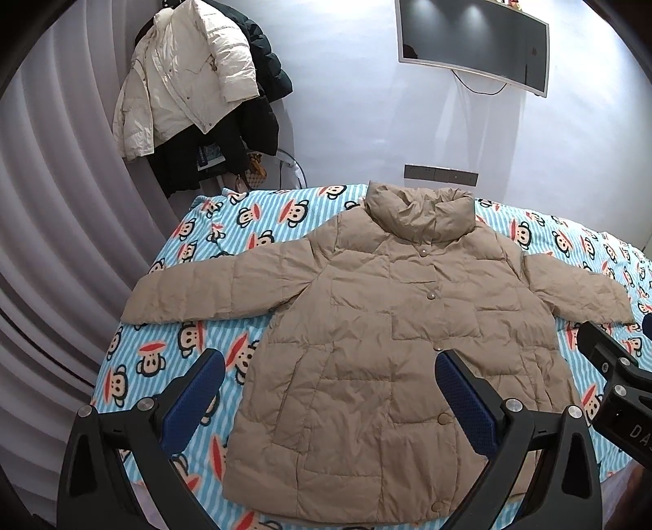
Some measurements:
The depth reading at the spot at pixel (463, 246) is 16.8 in.
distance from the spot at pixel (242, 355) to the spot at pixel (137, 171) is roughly 35.3 in
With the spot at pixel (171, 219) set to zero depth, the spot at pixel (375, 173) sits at 12.1 in.
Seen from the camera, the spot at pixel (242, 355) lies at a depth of 14.9 in.
